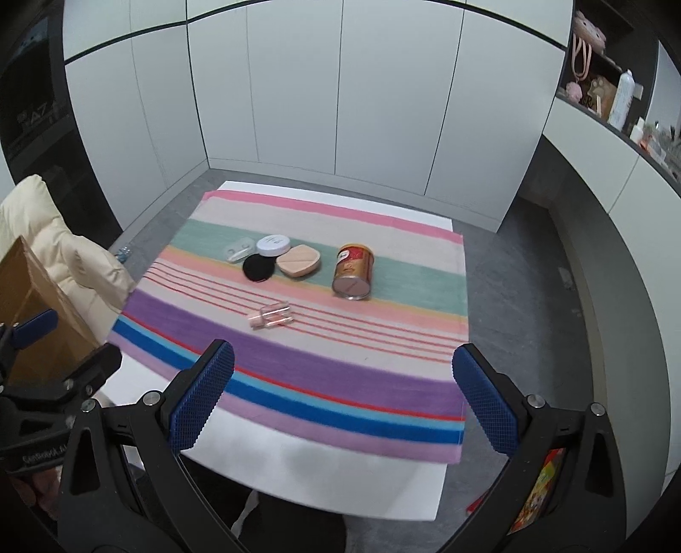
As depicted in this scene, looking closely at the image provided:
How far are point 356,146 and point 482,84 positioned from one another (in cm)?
64.8

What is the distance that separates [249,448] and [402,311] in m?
0.28

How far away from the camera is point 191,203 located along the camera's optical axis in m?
1.26

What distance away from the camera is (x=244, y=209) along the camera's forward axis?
50.9 centimetres

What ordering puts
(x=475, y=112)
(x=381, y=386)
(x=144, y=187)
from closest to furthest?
(x=381, y=386) → (x=475, y=112) → (x=144, y=187)

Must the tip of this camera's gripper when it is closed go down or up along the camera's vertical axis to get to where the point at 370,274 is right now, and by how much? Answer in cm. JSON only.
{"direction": "up", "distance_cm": 2.8}

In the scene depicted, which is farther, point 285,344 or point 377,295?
point 377,295

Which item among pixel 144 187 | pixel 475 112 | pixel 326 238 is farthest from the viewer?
pixel 144 187

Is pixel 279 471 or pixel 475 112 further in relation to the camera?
pixel 475 112

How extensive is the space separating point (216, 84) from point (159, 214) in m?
0.79

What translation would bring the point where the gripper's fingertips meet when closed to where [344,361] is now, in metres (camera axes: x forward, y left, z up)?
(0.192, -0.002, -0.083)

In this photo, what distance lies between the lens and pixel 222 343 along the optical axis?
0.10 metres

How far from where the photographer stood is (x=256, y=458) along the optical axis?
233mm

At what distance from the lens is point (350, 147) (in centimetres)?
115.2

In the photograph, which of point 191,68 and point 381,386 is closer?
point 381,386

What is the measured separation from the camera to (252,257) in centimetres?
41.1

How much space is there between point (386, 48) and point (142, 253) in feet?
4.65

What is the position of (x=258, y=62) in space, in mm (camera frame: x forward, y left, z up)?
(910, 389, 969)

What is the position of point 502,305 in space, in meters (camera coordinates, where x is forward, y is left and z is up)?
(0.928, -0.662, -0.154)

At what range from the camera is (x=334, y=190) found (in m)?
1.34

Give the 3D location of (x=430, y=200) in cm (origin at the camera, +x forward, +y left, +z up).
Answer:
(122.5, -44.1, 33.9)

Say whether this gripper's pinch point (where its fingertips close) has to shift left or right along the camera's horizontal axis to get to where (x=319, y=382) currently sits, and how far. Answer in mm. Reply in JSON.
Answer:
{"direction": "left", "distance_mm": 28}

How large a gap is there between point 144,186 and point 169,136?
31.4 cm

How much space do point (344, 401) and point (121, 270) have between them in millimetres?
429

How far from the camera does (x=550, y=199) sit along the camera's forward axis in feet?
4.58

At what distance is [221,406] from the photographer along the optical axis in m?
0.27

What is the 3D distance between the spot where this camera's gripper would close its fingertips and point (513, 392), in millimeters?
84
